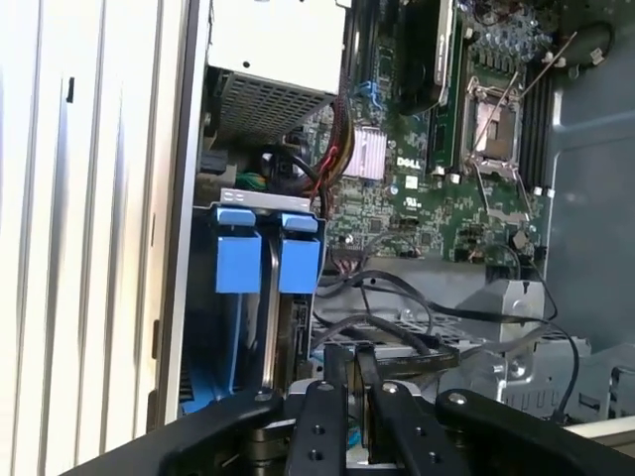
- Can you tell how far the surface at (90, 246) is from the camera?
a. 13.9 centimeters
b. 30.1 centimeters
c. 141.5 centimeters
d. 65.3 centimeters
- b. 30.1 centimeters
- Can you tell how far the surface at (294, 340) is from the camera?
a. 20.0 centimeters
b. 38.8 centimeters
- a. 20.0 centimeters
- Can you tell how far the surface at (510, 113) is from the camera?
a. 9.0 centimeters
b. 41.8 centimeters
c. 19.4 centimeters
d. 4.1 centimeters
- b. 41.8 centimeters
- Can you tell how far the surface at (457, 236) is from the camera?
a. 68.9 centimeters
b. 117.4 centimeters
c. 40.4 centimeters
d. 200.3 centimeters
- c. 40.4 centimeters
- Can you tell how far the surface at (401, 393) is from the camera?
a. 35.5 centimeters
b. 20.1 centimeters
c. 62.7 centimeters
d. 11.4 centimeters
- d. 11.4 centimeters
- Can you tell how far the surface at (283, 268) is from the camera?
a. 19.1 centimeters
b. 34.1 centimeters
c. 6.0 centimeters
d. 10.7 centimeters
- a. 19.1 centimeters
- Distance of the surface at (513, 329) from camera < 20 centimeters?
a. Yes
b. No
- b. No
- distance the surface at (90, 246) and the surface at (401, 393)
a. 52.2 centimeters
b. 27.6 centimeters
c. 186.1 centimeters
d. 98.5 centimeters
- b. 27.6 centimeters
